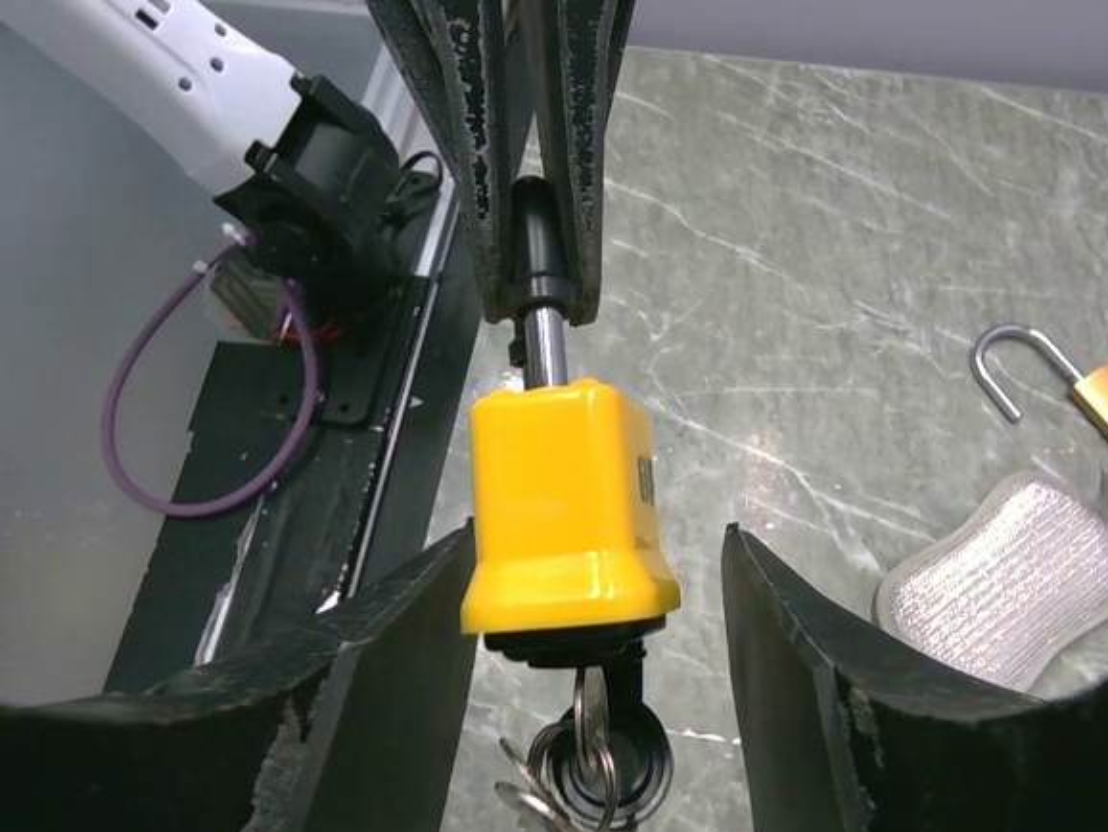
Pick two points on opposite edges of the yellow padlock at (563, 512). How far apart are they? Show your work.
Physical span ≈ 3.3 cm
Edge pixels: (555, 388), (572, 625)
Span in pixels = √((572 - 555)² + (625 - 388)²) = 238 px
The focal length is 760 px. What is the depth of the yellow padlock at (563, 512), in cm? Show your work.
Distance from the camera = focal length × physical span / span in pixels = 760 × 3.3 / 238 = 10.5 cm
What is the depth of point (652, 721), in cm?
11.4
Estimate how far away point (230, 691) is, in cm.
7.1
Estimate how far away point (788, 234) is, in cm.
53.1
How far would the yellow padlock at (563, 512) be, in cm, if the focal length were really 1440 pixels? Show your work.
Distance from the camera = focal length × physical span / span in pixels = 1440 × 3.3 / 238 = 20.0 cm
